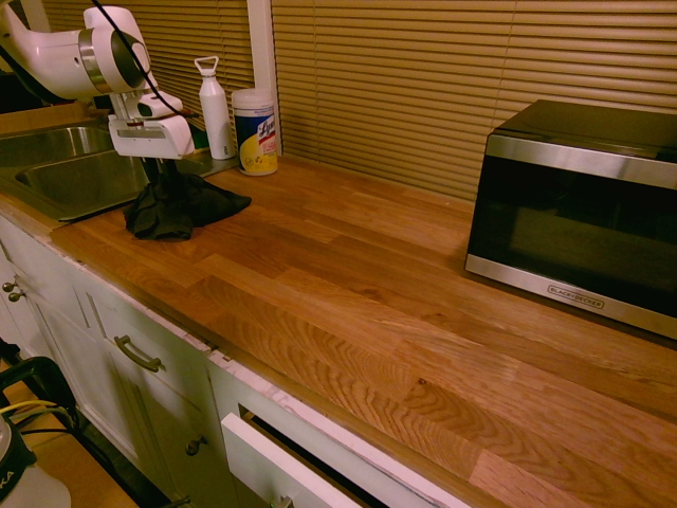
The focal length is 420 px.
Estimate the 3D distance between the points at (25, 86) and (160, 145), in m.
0.210
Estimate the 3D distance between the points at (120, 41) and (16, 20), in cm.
12.5
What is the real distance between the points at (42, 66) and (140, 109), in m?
0.149
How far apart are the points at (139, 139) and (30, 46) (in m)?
0.225
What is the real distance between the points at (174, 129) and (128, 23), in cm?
17.9
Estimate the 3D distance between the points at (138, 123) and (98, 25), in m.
0.168
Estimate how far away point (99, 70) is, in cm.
63.2
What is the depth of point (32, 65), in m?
0.607
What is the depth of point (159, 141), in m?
0.774
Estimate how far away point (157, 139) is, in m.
0.775
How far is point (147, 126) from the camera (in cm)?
76.8
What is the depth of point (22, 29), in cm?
58.2
